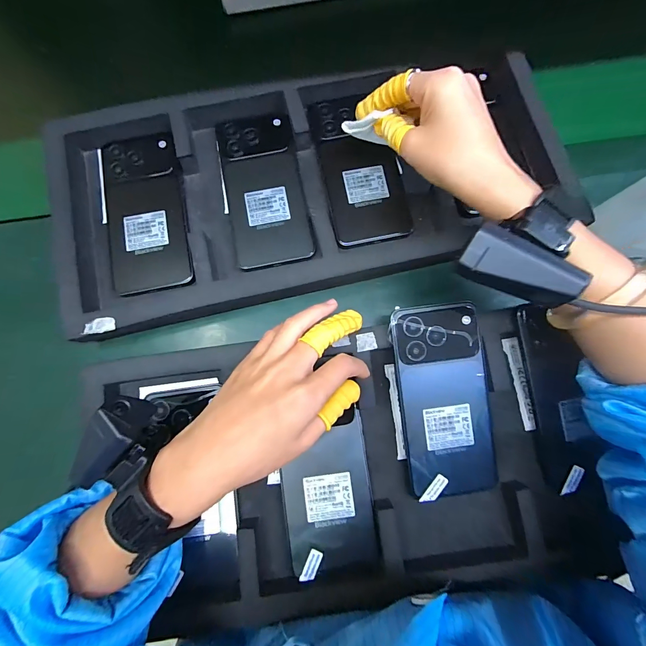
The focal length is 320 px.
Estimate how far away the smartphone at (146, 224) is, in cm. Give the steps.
Opposite edges: (135, 137), (153, 290)
Physical span parallel to the image plane ~ 14.9 cm
Apparent span = sqrt((153 - 135)**2 + (290 - 137)**2) = 154 px
Distance from the camera = focal length * physical span / apparent span = 320 * 14.9 / 154 = 31.0 cm
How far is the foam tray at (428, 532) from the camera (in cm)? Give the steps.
Opposite edges: (70, 484), (581, 411)
Physical span parallel to the image plane ~ 43.2 cm
Apparent span = sqrt((581 - 70)**2 + (484 - 411)**2) = 516 px
Distance from the camera = focal length * physical span / apparent span = 320 * 43.2 / 516 = 26.8 cm
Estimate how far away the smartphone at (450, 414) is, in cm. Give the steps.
Opposite edges: (431, 306), (458, 494)
Physical span parallel to the image plane ~ 16.3 cm
Apparent span = sqrt((458 - 431)**2 + (494 - 306)**2) = 190 px
Distance from the camera = focal length * physical span / apparent span = 320 * 16.3 / 190 = 27.5 cm
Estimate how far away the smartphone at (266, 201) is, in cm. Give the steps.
Opposite edges: (247, 117), (279, 265)
Physical span parallel to the image plane ~ 14.9 cm
Apparent span = sqrt((279 - 247)**2 + (265 - 117)**2) = 151 px
Distance from the camera = focal length * physical span / apparent span = 320 * 14.9 / 151 = 31.6 cm
